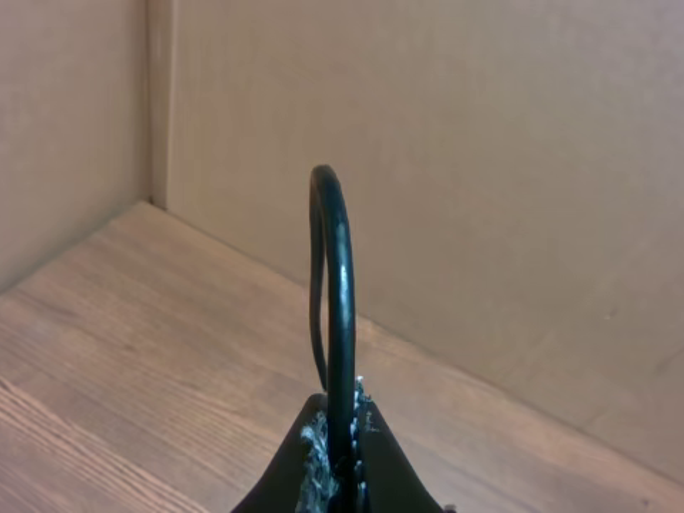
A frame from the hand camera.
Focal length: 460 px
**What's the camera depth reading for the point at (543, 237)? Roughly is fine. Answer in a sentence.**
The depth is 58 centimetres.

**Which of the two, the point at (183, 272) or the point at (478, 228), is further from the camera? Tell me briefly.**
Farther: the point at (183, 272)

**Out of the point at (281, 416) and the point at (221, 287), which is closer in? Answer in a sentence.**
The point at (281, 416) is the nearer one.

**Camera distance of the point at (560, 374)? Roughly is fine. Tell me briefly.**
70 centimetres or so.

**I'd like the distance from the camera to the point at (358, 167). Roughly is fine. Tell me briefly.**
Roughly 64 centimetres.

**Between the point at (183, 272) and the point at (478, 228), how far is it? Roughly is fine. Tell me briefly.**
Roughly 48 centimetres in a straight line.

**Between the point at (560, 374) and the point at (221, 287), what's the distance? Roughly is fine. Tell me briefly.**
Roughly 56 centimetres.

**Say how far the point at (543, 237) is from the point at (358, 167). Roughly is fine. Answer in a sentence.**
It's about 26 centimetres.

